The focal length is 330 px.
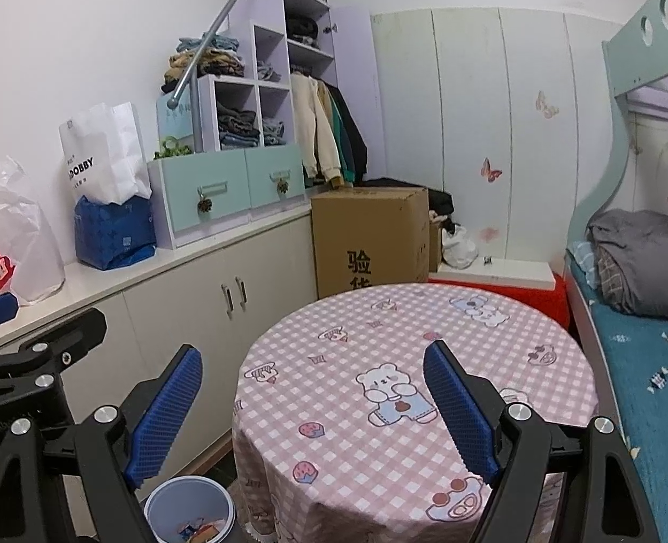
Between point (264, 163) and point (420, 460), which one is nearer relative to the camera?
point (420, 460)

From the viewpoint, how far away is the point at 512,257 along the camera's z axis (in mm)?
1739

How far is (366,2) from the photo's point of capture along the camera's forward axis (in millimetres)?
1562

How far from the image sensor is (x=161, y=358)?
33.43 inches

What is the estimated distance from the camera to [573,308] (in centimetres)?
130.8

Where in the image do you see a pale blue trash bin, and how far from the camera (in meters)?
(191,522), 0.726 meters

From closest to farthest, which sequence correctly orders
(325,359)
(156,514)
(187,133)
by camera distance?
(325,359)
(156,514)
(187,133)

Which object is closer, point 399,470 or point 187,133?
point 399,470

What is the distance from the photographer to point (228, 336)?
1.095 m

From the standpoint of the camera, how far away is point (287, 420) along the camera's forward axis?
0.390 metres

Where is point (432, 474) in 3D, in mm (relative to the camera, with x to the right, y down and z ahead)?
(108, 216, 293)

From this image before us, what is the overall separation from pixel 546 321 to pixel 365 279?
36.39 inches

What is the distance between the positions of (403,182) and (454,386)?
1.892 meters

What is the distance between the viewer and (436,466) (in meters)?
0.302

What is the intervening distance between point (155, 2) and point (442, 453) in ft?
6.045

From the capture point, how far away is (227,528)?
0.576m

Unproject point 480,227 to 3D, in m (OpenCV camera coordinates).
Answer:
(0.854, -0.247, 1.781)

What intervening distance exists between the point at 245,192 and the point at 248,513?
1.081 meters
